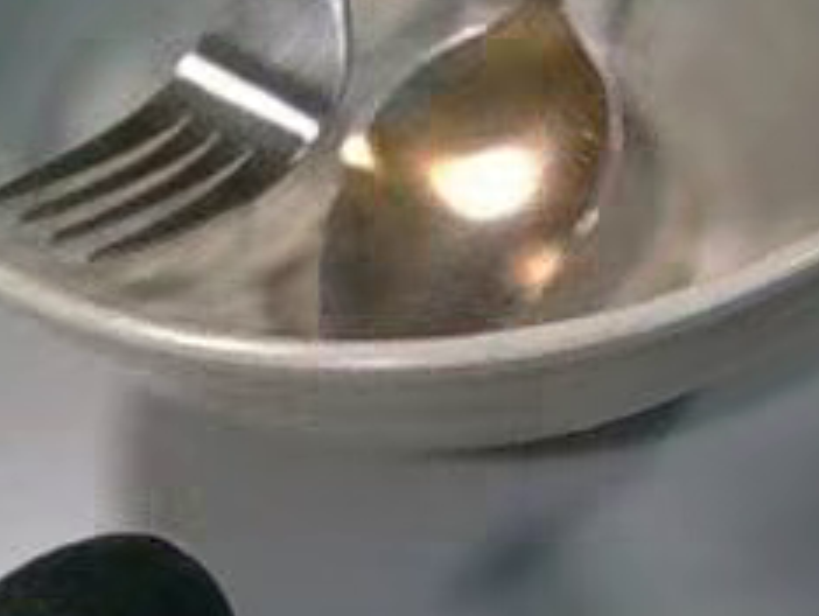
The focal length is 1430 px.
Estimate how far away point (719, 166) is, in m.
0.240
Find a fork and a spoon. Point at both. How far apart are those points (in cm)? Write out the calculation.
Fork: at (250, 99), depth ~ 22.1 cm
Spoon: at (460, 215), depth ~ 23.2 cm
Difference in the image plane ~ 3.6 cm
Depth difference = 23.2 - 22.1 = 1.1 cm
Straight-line distance = sqrt(difference in the image plane**2 + depth difference**2) = sqrt(3.6**2 + 1.1**2) = 3.8 cm
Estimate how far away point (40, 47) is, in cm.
21.4
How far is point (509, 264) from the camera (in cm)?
22.9
